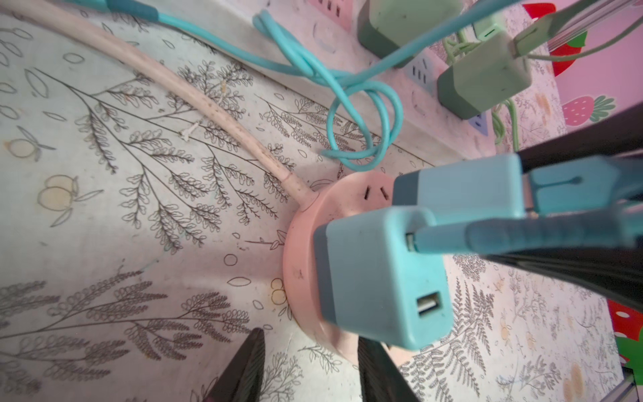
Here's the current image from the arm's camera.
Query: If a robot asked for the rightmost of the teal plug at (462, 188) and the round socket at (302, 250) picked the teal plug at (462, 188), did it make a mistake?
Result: no
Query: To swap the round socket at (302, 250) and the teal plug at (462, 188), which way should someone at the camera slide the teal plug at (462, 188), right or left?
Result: left
